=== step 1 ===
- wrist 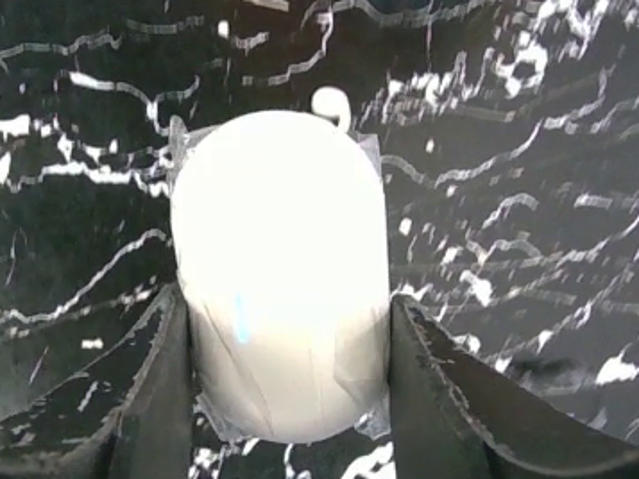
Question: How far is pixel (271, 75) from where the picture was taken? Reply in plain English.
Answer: That's 349 mm.

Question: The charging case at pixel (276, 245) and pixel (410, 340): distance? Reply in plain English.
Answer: Just about 28 mm.

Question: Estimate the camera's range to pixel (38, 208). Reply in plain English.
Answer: The depth is 295 mm.

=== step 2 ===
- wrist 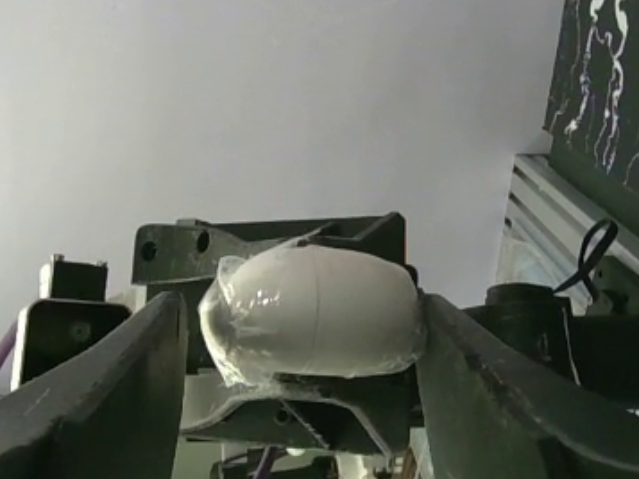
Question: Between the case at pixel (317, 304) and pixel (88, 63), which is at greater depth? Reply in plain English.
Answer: Pixel (88, 63) sits farther back.

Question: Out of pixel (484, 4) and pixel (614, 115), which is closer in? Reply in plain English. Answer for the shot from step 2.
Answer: pixel (614, 115)

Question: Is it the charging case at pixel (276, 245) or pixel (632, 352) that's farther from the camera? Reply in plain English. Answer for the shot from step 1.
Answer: Pixel (632, 352) is the farther one.

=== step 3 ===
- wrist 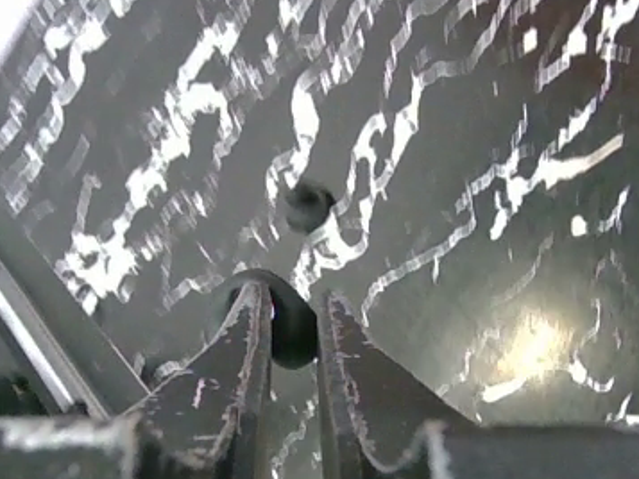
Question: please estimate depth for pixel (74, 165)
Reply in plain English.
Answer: 478 mm.

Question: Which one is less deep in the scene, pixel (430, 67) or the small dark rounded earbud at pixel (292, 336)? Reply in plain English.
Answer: I'd say the small dark rounded earbud at pixel (292, 336).

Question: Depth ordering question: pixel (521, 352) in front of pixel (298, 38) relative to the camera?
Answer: yes

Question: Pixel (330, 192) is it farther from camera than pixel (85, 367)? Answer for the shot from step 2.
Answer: yes

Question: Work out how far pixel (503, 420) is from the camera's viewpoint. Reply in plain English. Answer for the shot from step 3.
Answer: Approximately 282 mm.

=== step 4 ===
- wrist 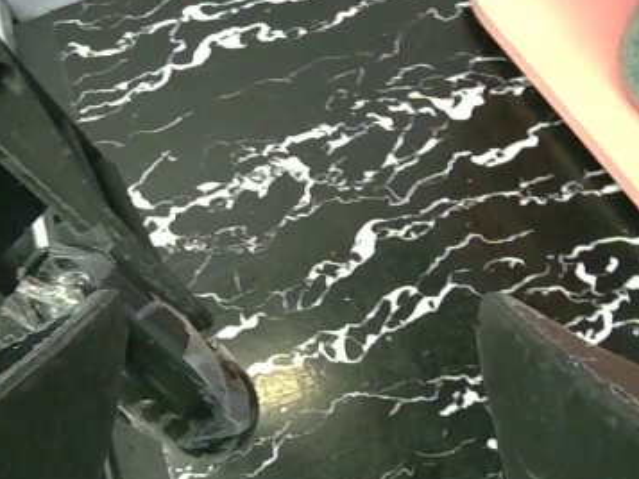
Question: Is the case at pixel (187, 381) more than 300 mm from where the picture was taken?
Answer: no

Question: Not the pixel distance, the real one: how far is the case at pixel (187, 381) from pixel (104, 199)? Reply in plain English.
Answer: Roughly 54 mm.

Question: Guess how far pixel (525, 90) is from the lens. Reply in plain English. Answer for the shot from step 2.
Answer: It's roughly 703 mm from the lens.

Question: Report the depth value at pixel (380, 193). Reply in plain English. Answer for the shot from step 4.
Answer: Close to 517 mm.

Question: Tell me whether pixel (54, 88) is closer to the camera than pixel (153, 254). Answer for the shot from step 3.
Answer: no

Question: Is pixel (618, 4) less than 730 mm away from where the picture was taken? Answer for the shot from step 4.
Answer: yes

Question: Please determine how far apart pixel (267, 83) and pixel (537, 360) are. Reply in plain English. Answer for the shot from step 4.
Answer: Roughly 482 mm.

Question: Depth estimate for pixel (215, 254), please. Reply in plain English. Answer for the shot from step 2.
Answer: 229 mm from the camera.

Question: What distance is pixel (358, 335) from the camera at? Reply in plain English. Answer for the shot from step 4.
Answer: I'd say 475 mm.

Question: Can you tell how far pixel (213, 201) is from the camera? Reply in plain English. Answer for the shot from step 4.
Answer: About 524 mm.

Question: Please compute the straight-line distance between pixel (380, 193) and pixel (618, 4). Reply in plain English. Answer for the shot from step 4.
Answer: Roughly 236 mm.

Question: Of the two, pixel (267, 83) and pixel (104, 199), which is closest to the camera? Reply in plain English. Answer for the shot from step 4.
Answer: Should be pixel (104, 199).

